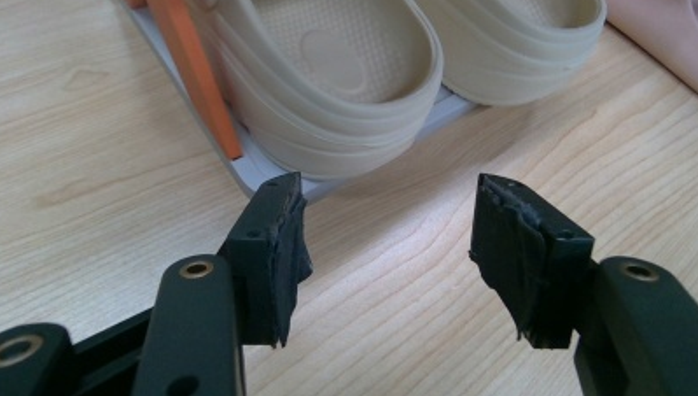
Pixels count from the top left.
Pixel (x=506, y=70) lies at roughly 0.190 metres from the camera.
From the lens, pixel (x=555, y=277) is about 0.074 metres away.
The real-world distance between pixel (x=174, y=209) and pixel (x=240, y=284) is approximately 0.113 metres.
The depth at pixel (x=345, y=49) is 0.176 metres.
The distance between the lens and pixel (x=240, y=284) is 0.076 metres.
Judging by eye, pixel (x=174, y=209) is 0.172 metres from the camera.
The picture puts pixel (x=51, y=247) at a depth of 0.155 metres.
